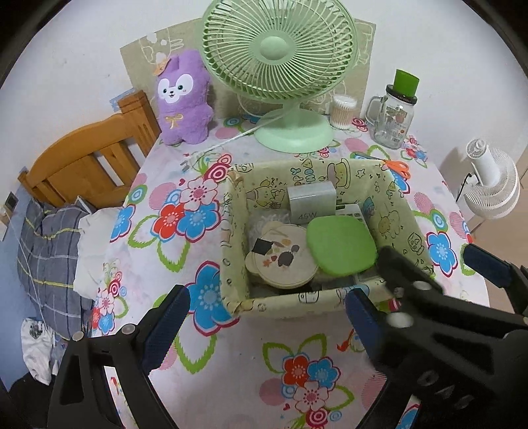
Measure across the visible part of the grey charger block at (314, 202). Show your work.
Actual size ≈ 5.7 cm
Edges: (289, 206), (336, 199)
Apparent size = √((336 - 289)² + (206 - 199)²) = 48 px
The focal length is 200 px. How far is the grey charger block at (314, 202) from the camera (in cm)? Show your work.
Distance from the camera = focal length · actual size / apparent size = 200 · 5.7 / 48 = 23.8 cm
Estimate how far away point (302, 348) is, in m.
0.206
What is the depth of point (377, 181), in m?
0.232
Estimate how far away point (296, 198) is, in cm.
22.8
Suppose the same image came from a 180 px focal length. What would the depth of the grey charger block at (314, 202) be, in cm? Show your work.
Distance from the camera = focal length · actual size / apparent size = 180 · 5.7 / 48 = 21.4 cm
